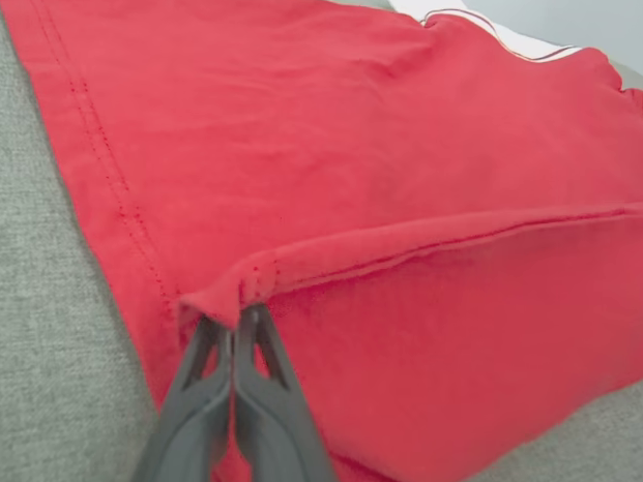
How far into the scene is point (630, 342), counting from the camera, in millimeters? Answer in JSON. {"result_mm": 224}
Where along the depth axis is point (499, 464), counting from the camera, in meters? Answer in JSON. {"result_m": 0.149}
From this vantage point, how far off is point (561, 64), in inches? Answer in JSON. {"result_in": 15.4}
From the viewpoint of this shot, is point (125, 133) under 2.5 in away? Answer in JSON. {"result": false}
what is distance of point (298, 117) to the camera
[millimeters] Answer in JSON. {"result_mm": 209}
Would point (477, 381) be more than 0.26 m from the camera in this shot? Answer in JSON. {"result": false}
